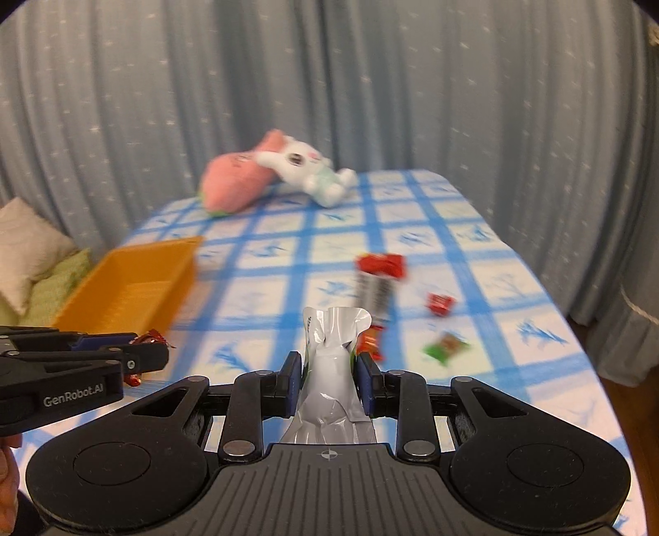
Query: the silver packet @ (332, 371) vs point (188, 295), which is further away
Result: point (188, 295)
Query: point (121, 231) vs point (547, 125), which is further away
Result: point (121, 231)
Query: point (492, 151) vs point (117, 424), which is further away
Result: point (492, 151)
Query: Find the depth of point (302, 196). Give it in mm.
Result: 692 millimetres
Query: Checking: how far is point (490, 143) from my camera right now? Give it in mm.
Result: 731 millimetres
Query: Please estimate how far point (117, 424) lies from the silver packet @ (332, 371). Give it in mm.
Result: 87 millimetres
